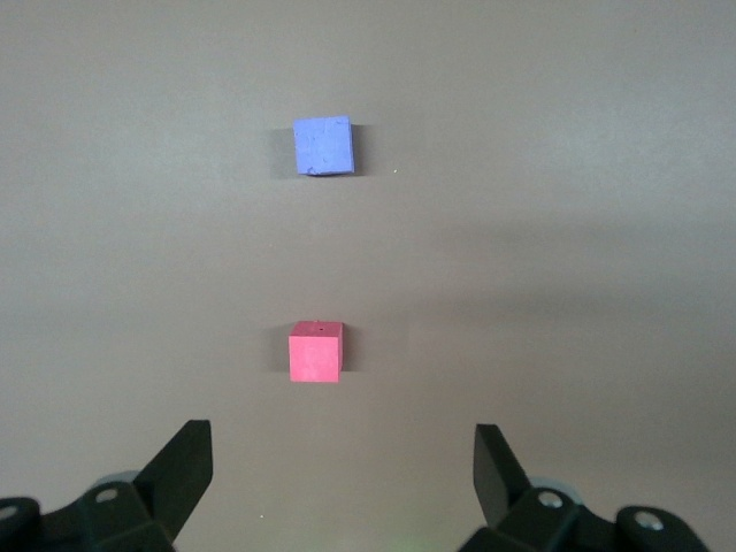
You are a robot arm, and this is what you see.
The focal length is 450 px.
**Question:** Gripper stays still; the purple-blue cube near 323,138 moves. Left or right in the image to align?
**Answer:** right

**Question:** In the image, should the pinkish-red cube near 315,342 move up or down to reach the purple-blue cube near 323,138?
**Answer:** up

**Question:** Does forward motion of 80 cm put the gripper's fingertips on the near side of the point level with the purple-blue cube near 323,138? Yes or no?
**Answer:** no

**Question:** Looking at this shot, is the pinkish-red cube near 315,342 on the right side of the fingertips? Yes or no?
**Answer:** no

